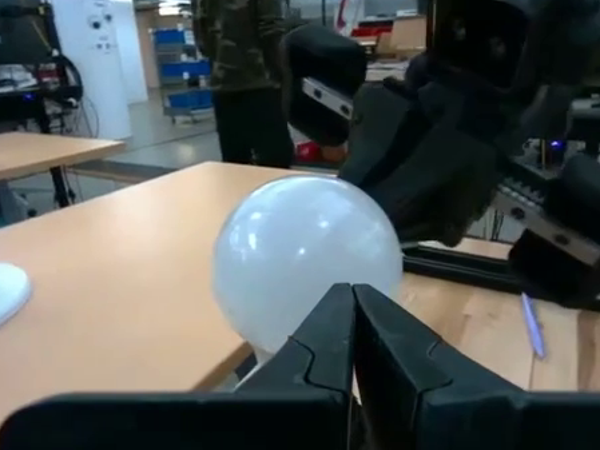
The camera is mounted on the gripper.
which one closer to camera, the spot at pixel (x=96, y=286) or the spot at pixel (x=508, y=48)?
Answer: spot at pixel (x=508, y=48)
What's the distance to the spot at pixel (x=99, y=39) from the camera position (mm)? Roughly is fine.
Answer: 4343
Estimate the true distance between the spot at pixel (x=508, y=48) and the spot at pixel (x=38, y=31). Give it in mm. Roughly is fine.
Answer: 2634
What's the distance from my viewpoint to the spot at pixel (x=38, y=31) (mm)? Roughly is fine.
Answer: 2206
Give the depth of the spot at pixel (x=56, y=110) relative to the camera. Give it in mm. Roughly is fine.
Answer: 2392
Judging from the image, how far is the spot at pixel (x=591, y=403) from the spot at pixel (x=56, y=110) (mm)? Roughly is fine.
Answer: 2794
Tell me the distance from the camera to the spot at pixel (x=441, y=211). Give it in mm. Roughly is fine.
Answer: 193
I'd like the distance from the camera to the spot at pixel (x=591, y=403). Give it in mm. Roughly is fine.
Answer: 34
